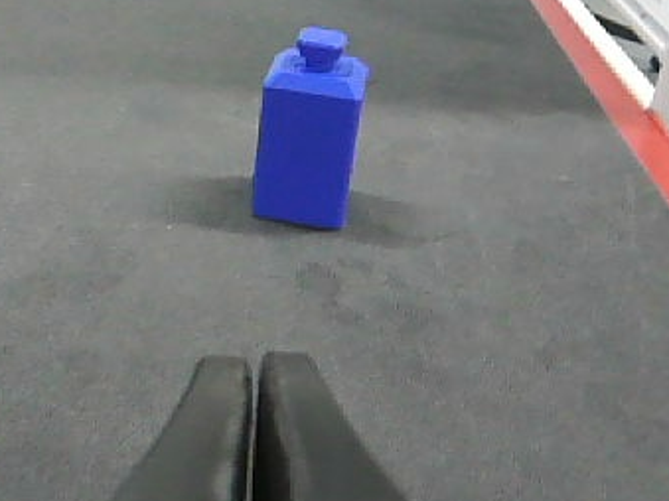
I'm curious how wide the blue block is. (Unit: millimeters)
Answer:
44
